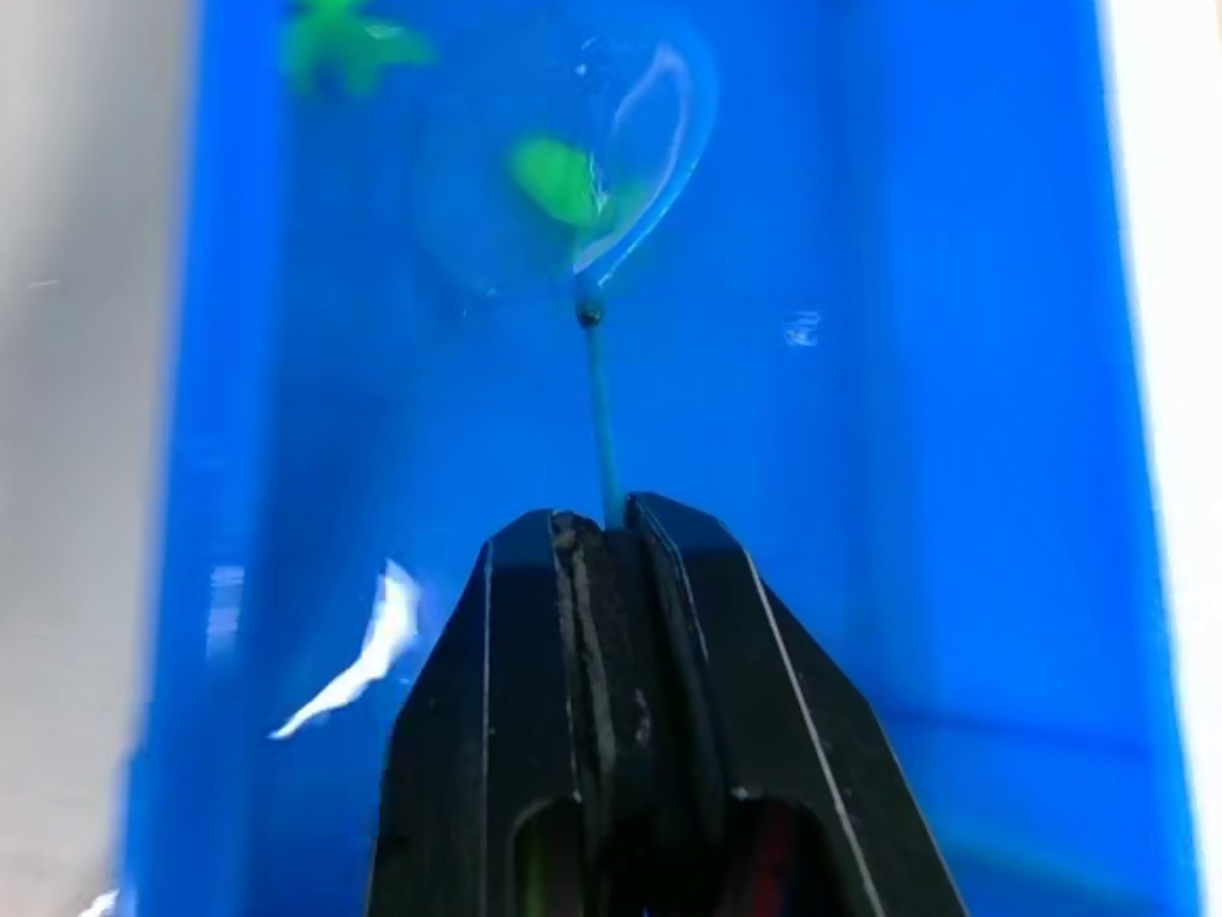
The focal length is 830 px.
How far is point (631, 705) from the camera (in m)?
0.06
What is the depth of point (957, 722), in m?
0.18
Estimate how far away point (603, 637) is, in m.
0.07
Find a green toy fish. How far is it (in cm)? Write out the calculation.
Position in the image: (553, 178)
Endpoints: (518, 142), (605, 218)
Span in pixels = sqrt((605 - 518)^2 + (218 - 142)^2) = 116 px
Real span: about 2.3 cm
Depth = focal length * real span / span in pixels = 830 * 2.3 / 116 = 16.5 cm
